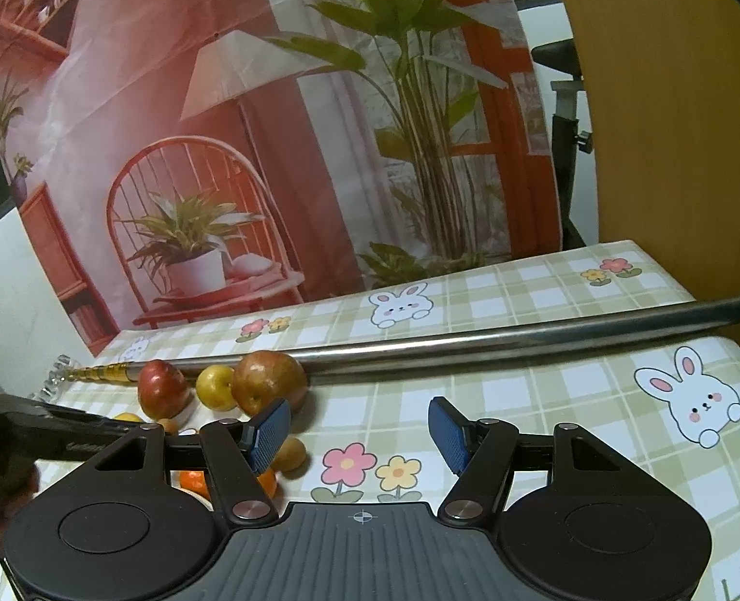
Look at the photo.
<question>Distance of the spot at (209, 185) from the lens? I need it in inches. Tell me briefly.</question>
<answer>The camera is separated from the spot at (209, 185) by 24.1 in.</answer>
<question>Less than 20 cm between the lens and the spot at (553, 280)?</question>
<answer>no</answer>
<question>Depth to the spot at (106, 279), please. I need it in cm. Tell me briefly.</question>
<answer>In camera coordinates, the spot at (106, 279) has a depth of 71.8 cm.</answer>
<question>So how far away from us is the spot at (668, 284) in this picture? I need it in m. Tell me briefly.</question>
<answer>The camera is separated from the spot at (668, 284) by 0.302 m.</answer>
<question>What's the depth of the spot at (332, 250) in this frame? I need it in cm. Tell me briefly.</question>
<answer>Relative to the camera, the spot at (332, 250) sits at a depth of 67.5 cm.</answer>
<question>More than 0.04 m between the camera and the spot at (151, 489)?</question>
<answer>yes</answer>
